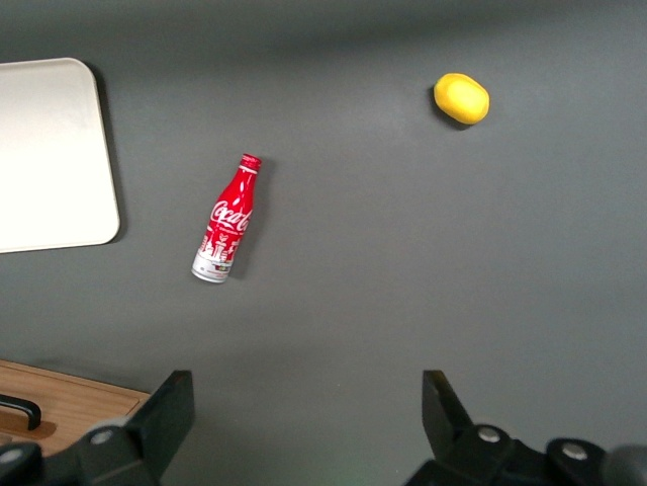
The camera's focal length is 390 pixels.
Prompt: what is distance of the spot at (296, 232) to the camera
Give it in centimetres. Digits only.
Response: 59.7

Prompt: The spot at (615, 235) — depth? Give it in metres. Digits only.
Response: 0.603

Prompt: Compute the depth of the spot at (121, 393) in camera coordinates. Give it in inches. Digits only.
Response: 24.5

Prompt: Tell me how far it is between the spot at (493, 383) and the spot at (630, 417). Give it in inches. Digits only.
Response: 9.7

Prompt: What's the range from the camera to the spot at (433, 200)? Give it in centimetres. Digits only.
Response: 59.1

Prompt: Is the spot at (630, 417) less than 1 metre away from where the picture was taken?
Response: yep

